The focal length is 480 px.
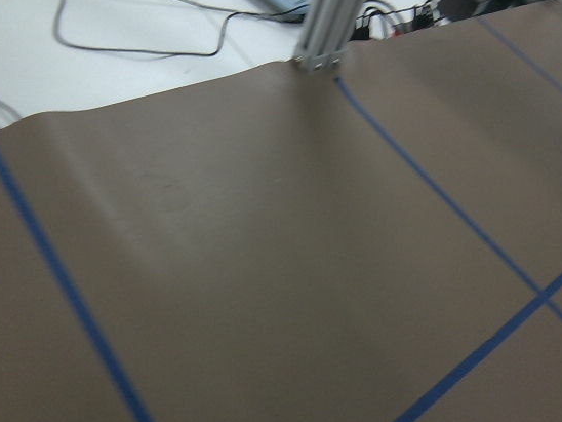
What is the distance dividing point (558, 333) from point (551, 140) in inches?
11.34

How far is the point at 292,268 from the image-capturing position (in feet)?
1.403

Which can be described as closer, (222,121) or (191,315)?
(191,315)

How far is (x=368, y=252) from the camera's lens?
0.458 meters

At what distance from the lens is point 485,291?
46.7cm

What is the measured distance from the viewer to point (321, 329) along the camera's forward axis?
1.319 feet

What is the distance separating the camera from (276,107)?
1.758 ft

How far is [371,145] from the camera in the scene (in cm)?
54.1

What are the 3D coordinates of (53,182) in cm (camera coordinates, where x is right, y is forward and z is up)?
(-19.8, 41.6, 2.5)

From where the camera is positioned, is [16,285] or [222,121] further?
[222,121]

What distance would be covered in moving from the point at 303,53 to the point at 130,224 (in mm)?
312

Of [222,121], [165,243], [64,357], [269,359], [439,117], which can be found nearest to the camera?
[64,357]

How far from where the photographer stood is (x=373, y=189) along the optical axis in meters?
0.504

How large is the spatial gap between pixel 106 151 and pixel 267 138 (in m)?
0.163

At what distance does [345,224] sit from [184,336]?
0.623ft

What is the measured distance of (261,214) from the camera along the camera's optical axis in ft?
1.480

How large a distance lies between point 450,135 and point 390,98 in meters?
0.087

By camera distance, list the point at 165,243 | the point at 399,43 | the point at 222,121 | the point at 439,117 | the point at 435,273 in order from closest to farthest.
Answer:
the point at 165,243 < the point at 435,273 < the point at 222,121 < the point at 439,117 < the point at 399,43

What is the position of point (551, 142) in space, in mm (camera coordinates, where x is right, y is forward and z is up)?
(358, 629, 91)

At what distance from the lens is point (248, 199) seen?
45.7 cm

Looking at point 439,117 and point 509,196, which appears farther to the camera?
point 439,117

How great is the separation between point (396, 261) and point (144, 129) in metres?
0.279

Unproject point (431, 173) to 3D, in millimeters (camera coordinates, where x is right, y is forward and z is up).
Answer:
(170, 540, 43)
